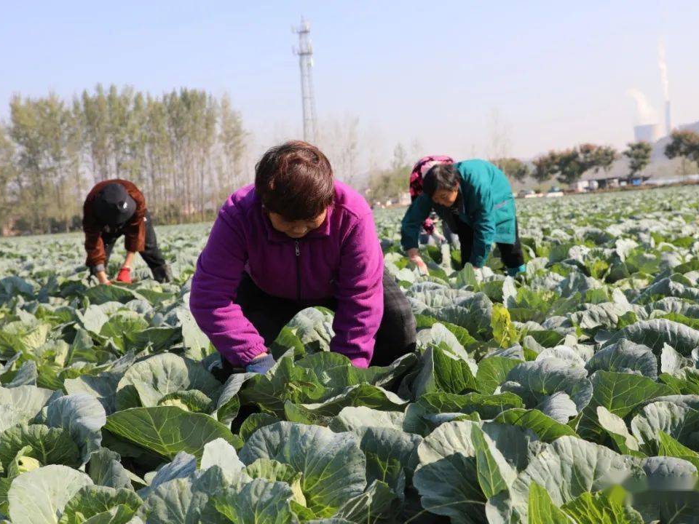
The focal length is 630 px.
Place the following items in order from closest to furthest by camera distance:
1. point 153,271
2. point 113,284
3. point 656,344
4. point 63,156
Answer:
1. point 656,344
2. point 113,284
3. point 153,271
4. point 63,156

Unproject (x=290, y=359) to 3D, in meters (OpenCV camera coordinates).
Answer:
(-0.20, 0.33, 2.16)

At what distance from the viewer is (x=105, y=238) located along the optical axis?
6.49 metres

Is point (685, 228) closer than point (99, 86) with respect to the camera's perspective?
Yes

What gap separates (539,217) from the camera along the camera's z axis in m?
14.6

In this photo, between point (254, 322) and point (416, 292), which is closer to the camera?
point (254, 322)

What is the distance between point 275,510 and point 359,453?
0.97ft

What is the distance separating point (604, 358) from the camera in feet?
7.35

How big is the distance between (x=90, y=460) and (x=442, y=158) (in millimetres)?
4024

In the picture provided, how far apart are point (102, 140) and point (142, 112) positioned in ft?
13.5

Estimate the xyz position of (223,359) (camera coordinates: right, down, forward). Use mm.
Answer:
(-531, 411, 2669)

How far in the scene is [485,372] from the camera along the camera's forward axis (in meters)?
2.12

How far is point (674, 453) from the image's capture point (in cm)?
154

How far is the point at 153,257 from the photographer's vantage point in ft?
22.5

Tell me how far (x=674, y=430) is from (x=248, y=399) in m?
1.41

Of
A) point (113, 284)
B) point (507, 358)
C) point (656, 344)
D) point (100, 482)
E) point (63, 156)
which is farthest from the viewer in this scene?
point (63, 156)

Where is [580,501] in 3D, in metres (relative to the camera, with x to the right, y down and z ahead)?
(0.48, 0.49, 1.30)

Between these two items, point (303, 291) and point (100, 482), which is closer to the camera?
point (100, 482)

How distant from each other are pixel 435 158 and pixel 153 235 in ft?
11.1

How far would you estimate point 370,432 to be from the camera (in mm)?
1716

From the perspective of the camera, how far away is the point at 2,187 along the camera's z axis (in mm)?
50095

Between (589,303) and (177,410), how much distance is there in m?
2.38

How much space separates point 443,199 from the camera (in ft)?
15.9
